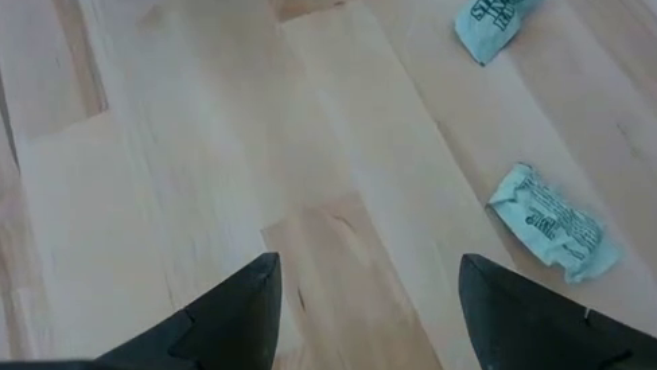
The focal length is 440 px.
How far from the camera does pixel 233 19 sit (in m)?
0.213

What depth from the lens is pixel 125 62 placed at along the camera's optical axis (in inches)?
8.12

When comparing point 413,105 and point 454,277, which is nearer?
point 454,277

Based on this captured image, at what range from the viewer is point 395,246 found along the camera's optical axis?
173mm

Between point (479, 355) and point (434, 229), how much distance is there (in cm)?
8.4

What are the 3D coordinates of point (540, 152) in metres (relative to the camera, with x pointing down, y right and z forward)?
(-0.014, 0.091, 0.185)

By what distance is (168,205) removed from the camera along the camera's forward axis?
0.181m

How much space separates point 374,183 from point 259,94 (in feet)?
0.218

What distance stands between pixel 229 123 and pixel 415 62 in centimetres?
8.9

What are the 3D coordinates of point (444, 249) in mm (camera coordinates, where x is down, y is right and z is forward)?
(26, 46, 172)

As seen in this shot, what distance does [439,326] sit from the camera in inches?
6.37

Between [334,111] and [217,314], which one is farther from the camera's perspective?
[334,111]

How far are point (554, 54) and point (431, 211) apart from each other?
98 millimetres

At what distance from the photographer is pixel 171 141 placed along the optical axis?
0.628 feet

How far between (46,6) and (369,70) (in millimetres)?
165

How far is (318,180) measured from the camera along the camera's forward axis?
0.183 metres

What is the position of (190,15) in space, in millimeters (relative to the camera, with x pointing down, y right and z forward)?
(-83, -67, 215)

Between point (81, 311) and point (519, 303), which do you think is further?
point (81, 311)

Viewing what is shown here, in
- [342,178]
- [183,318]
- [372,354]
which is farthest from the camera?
[342,178]

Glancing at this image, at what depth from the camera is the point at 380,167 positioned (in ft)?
0.605

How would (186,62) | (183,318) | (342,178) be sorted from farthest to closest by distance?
(186,62) > (342,178) > (183,318)

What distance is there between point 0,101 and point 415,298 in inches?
8.04

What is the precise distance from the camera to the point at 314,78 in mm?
200
